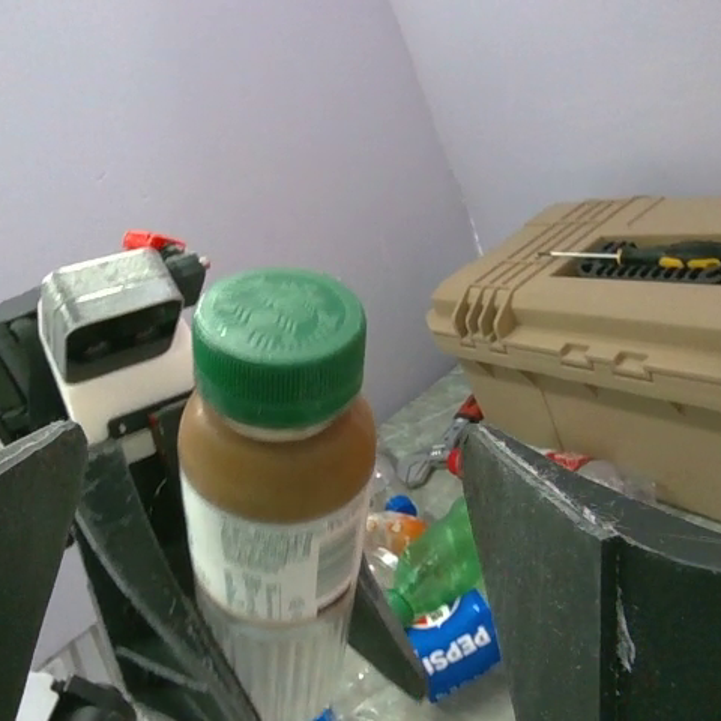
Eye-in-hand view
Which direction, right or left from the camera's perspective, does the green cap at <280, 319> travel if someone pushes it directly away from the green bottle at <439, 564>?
Left.
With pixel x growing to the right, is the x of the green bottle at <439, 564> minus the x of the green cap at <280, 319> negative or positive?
Positive.
